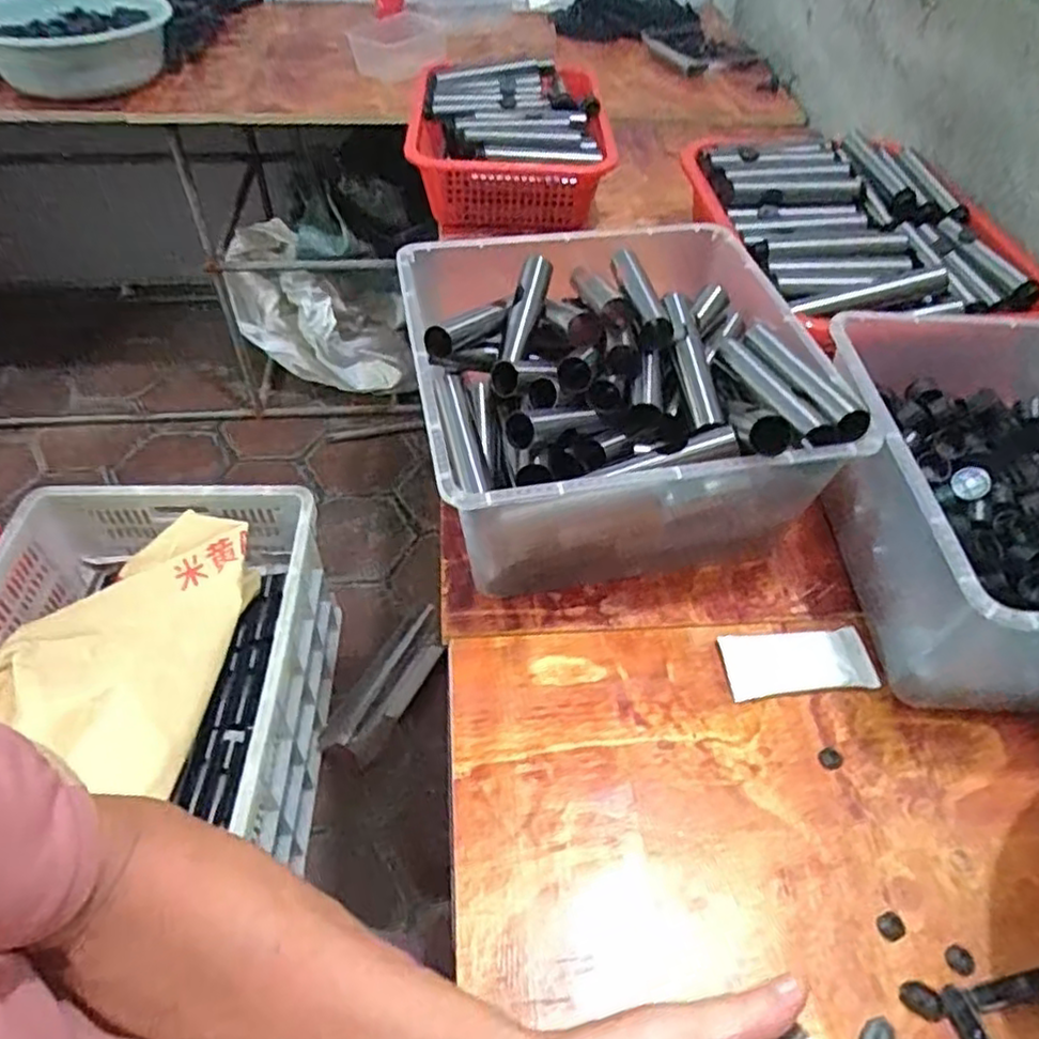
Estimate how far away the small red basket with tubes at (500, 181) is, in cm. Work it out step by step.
Opposite edges: (403, 150), (617, 152)
Actual span ≈ 28.2 cm
Span in pixels = √((617 - 403)² + (152 - 150)²) = 214 px
Focal length ≈ 730 px
Distance = focal length × actual span / span in pixels = 730 × 28.2 / 214 = 96.2 cm
